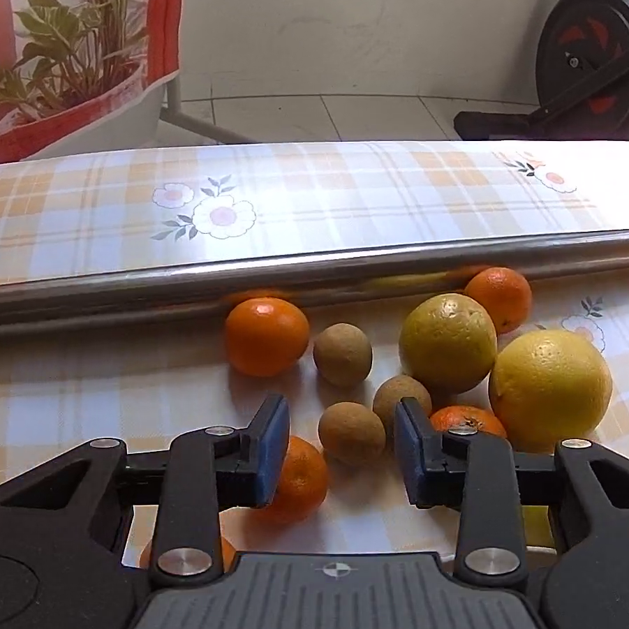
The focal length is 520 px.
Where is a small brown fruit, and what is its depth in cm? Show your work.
Pixel: (349, 431)
Opposite edges: (320, 417), (383, 449)
Apparent size = √((383 - 320)² + (449 - 417)²) = 71 px
True size ≈ 3.0 cm
Distance from the camera = focal length · true size / apparent size = 520 · 3.0 / 71 = 22.0 cm
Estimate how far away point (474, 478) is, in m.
0.084
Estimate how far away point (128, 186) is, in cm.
32.0
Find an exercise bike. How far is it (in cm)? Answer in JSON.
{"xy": [617, 62], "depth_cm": 100.1}
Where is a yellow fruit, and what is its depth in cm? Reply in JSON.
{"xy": [551, 380], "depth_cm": 20.6}
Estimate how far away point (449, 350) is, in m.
0.228
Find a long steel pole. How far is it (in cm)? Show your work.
Pixel: (314, 280)
Opposite edges: (311, 253), (316, 305)
Apparent size = √((316 - 311)² + (305 - 253)²) = 52 px
True size ≈ 2.6 cm
Distance from the camera = focal length · true size / apparent size = 520 · 2.6 / 52 = 26.0 cm
